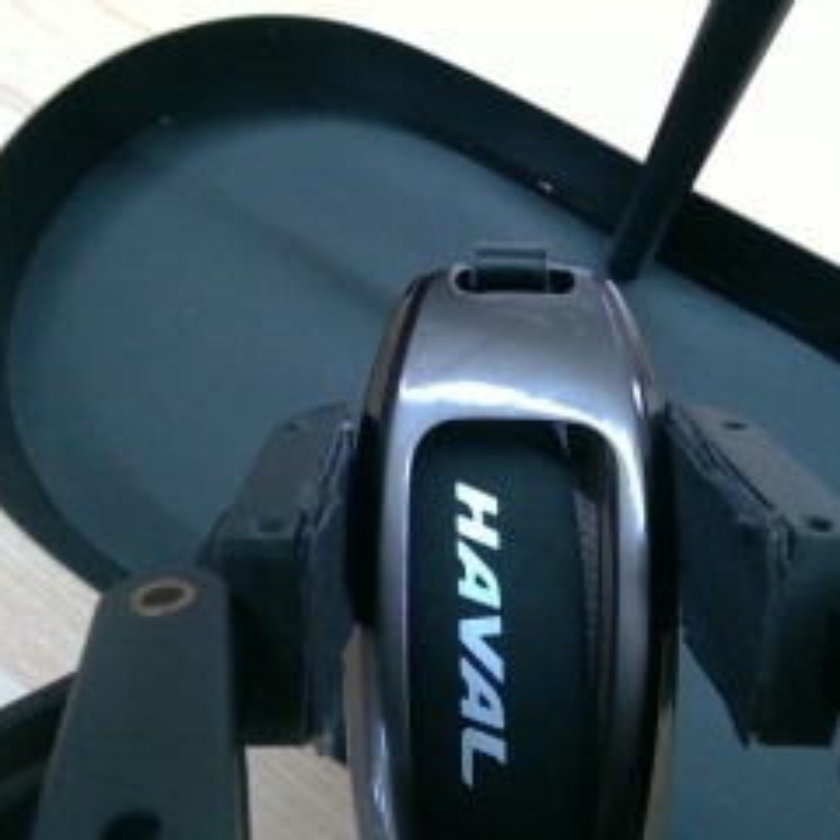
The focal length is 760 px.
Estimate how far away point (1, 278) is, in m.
0.207
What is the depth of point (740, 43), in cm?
12.4
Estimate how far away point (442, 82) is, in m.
0.202
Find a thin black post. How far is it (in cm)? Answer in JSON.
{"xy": [694, 120], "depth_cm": 14.3}
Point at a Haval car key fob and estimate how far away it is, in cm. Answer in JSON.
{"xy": [505, 579], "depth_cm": 8.8}
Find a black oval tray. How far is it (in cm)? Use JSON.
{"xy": [54, 194], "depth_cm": 21.6}
